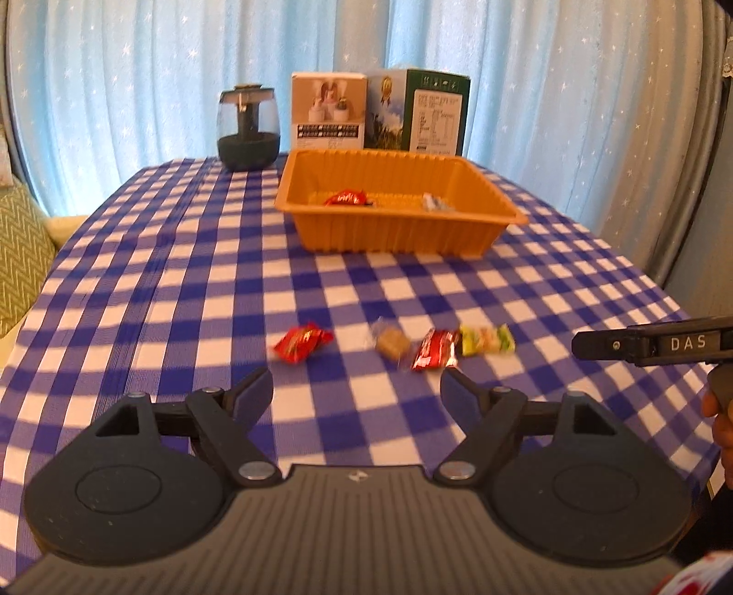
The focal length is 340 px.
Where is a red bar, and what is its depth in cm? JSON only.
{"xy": [433, 349], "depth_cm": 24.5}
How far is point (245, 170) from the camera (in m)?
0.592
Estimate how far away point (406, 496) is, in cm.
5.3
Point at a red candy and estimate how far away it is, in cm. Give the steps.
Position in the image: (301, 342)
Endpoints: (278, 358), (320, 328)
Span in the image = √((320 − 278)² + (358 − 328)²) = 52 px
Physical span ≈ 3.8 cm
Distance = focal length × physical span / span in the image = 340 × 3.8 / 52 = 24.8 cm
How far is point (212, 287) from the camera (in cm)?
30.8
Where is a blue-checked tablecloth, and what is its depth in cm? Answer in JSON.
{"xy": [182, 284], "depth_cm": 30.7}
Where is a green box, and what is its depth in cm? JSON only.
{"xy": [420, 114], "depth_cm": 49.9}
